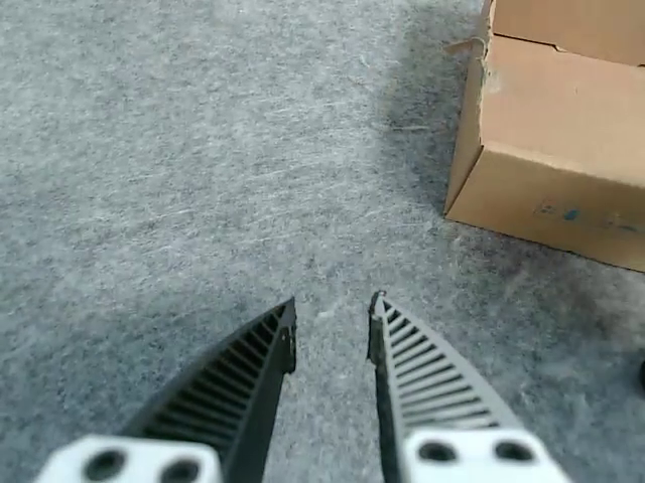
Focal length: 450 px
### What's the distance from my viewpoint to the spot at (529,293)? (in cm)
19.6 centimetres

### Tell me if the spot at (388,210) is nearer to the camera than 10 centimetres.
No

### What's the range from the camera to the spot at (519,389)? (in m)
0.175 metres

